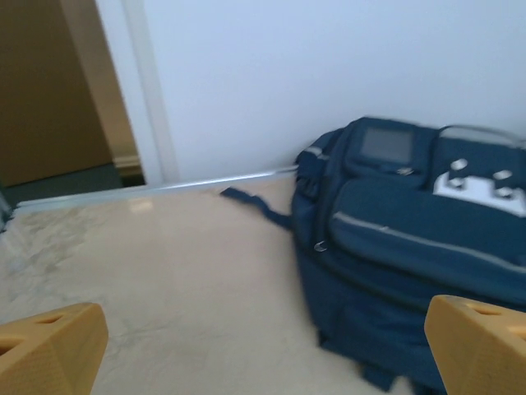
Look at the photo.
The lateral move that lines the hand up with the bag at (408, 216) is 18 cm to the right.
The lateral shift required before the jaws line up with the zipper at (340, 216) is 10 cm to the right.
The zipper at (340, 216) lies ahead of the gripper tips, along the gripper axis, by 27 cm.
